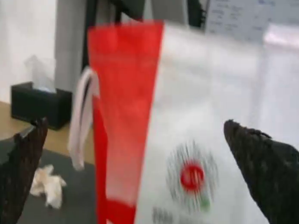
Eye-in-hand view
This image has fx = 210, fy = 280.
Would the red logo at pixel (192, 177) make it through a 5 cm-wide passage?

yep

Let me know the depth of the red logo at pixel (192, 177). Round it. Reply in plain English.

The range from the camera to the red logo at pixel (192, 177) is 19 cm.

